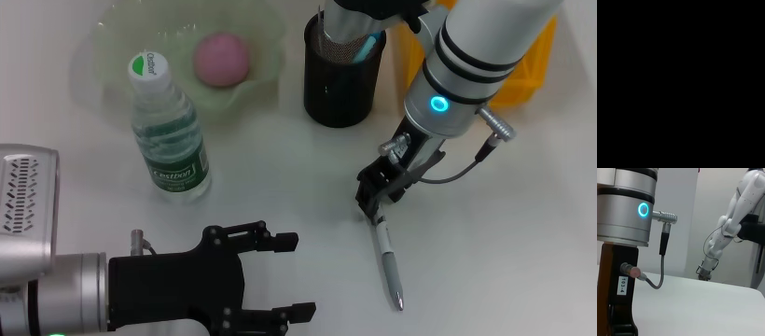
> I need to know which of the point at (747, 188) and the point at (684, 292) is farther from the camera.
point at (747, 188)
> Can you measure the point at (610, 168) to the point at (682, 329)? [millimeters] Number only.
299
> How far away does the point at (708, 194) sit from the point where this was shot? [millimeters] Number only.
2604
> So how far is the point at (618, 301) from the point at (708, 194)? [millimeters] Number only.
2424
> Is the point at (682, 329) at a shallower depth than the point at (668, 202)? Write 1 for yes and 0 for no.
1
